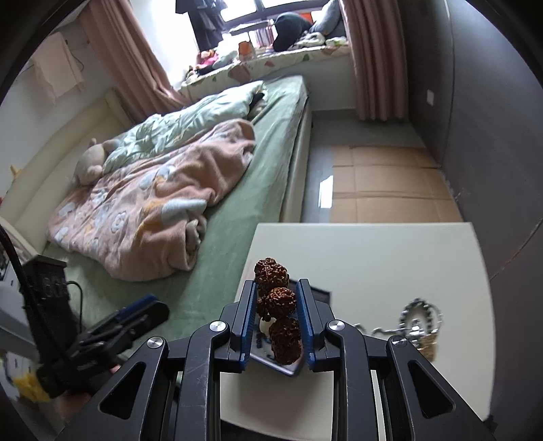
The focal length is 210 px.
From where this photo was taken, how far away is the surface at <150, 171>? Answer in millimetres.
From the lens, the surface at <150, 171> is about 704 mm away.
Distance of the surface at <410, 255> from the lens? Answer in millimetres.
The distance between the lens and the surface at <410, 255> is 291 mm.
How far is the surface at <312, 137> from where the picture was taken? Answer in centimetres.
In camera coordinates, the surface at <312, 137> has a depth of 142.7 cm.
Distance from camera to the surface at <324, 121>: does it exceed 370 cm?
No.
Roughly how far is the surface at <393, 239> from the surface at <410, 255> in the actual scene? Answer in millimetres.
Taking depth into account, the surface at <393, 239> and the surface at <410, 255> are 42 mm apart.
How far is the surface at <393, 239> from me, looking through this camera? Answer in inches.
In camera coordinates, the surface at <393, 239> has a depth of 12.5 in.
